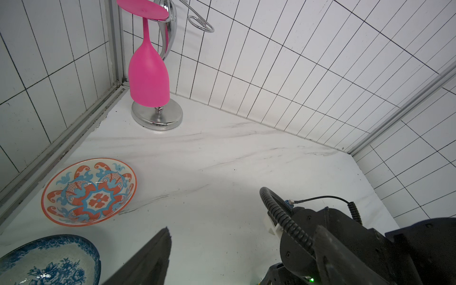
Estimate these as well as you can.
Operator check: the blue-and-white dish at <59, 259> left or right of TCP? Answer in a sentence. The side of the gripper that the blue-and-white dish at <59, 259> is on is the left.
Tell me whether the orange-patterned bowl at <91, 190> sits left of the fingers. yes
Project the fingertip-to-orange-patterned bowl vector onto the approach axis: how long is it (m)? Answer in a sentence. In the gripper's forward direction, the gap from the tips to the orange-patterned bowl measures 0.174m.
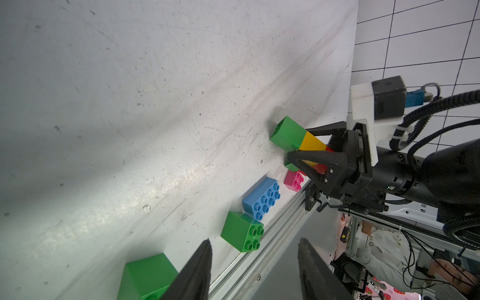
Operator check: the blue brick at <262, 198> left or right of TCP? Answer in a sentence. The side of the gripper that the blue brick at <262, 198> is on is the right.
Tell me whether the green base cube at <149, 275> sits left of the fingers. yes
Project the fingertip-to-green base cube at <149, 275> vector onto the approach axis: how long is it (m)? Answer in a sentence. In the gripper's forward direction, the gap from the tips to the green base cube at <149, 275> measures 0.016m.
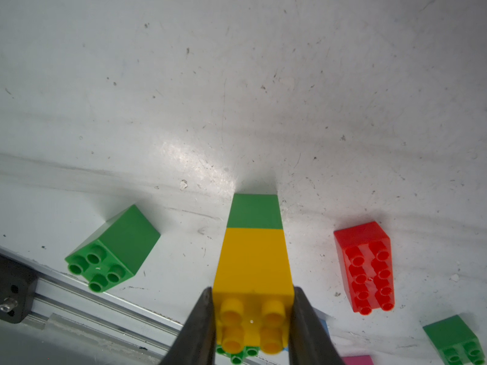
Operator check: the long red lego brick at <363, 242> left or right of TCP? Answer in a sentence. The side of the gripper that the long red lego brick at <363, 242> is on is the right.
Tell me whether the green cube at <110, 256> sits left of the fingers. yes
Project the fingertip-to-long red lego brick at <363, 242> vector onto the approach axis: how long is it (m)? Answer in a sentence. In the gripper's forward direction, the gap from the tips to the long red lego brick at <363, 242> measures 0.047m.
